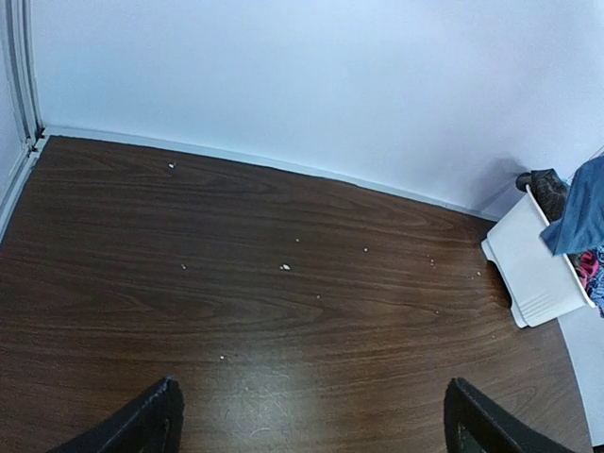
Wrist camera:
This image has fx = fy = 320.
The distance from the camera to the surface at x=303, y=131 exceeds that to the surface at x=229, y=403 by 7.9in.
The estimated depth of the surface at x=331, y=327 from the camera is 14.9in.
The surface at x=521, y=54 lies at roughly 14.9in from the camera.
From where the picture was taken, the surface at x=293, y=170 is about 20.1in away.
As for the surface at x=564, y=373 and the surface at x=376, y=414, the farther away is the surface at x=564, y=373.
From the surface at x=521, y=54 to the surface at x=293, y=170 it is 17.2in.
The surface at x=331, y=327 and the surface at x=564, y=373 sit about 25.4in from each other.
